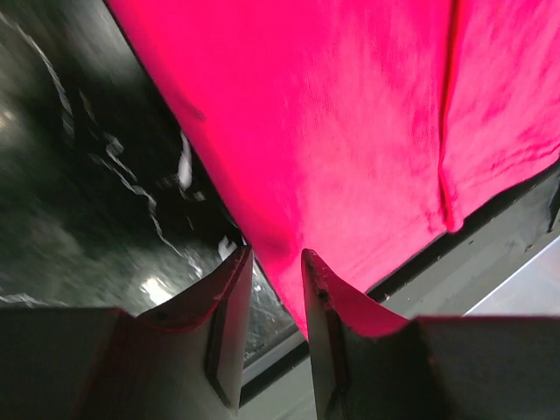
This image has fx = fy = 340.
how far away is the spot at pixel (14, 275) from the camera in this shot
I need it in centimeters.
About 11cm from the camera.
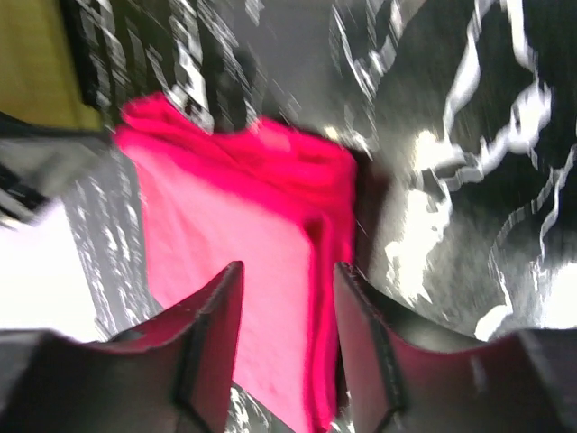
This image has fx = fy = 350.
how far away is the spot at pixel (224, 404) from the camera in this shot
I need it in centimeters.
About 11cm from the camera.
